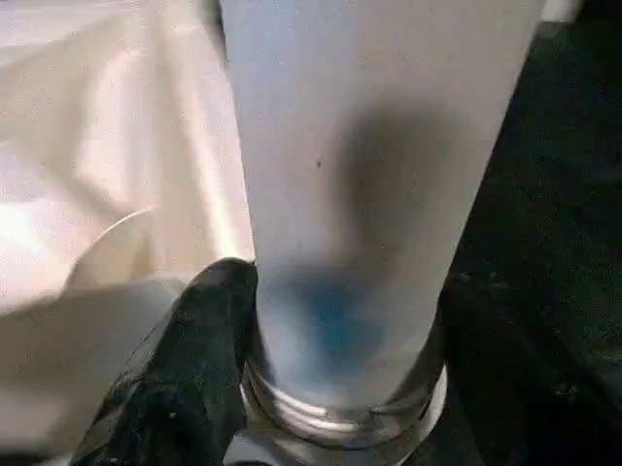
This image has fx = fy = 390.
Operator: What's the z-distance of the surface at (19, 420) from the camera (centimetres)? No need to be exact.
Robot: 16
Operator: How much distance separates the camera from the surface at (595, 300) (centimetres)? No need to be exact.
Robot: 19
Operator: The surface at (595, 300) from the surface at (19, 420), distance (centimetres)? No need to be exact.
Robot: 27
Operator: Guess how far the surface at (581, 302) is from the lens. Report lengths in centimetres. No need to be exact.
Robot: 19
